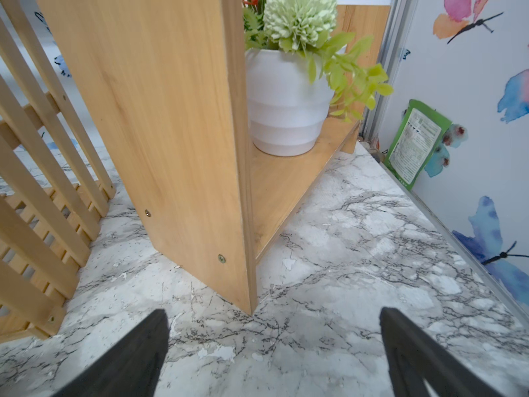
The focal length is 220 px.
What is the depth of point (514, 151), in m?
0.270
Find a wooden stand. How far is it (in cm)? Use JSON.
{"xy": [156, 62], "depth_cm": 11.3}
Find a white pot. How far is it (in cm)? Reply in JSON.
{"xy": [288, 104], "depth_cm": 23.6}
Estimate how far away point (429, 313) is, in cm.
22.7
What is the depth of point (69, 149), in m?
0.262
